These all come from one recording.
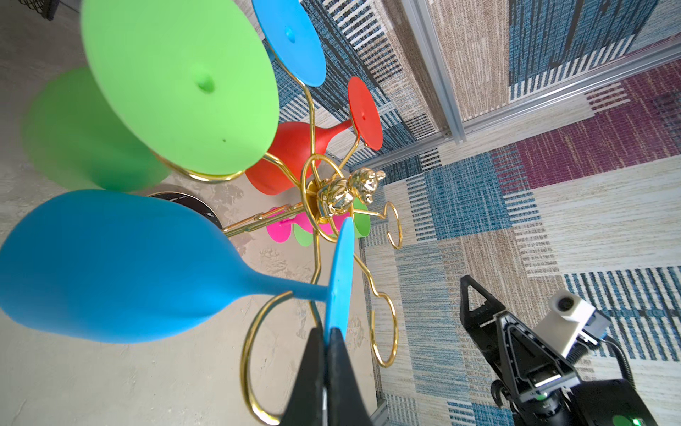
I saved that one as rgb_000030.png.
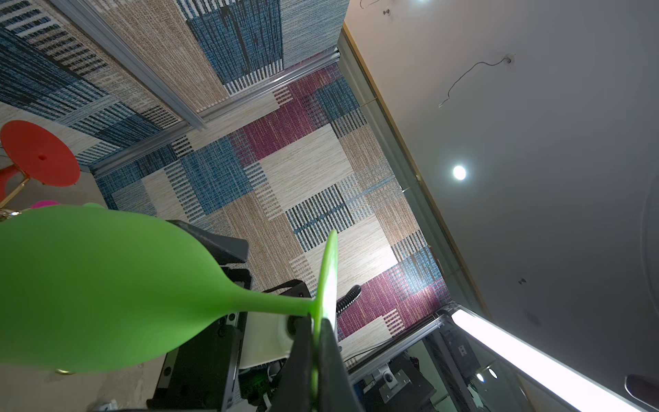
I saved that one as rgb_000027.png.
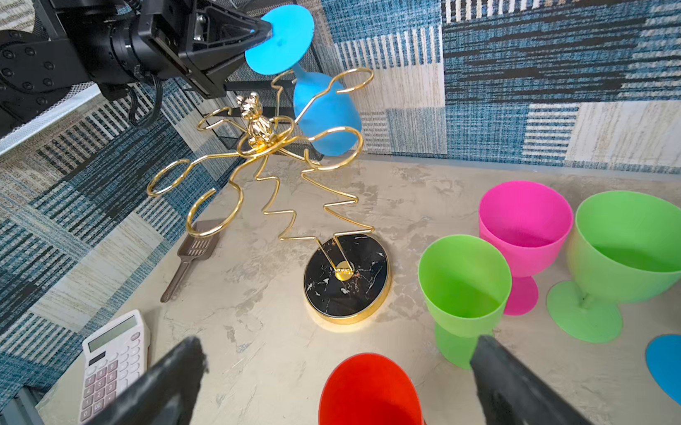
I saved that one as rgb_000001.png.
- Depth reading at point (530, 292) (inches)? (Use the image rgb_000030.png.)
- It's 23 inches away.
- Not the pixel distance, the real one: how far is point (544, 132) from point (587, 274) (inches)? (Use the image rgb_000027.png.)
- The distance is about 36 inches.
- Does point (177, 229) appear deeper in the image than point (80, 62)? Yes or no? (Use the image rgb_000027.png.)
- no
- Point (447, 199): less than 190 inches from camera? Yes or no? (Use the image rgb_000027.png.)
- yes
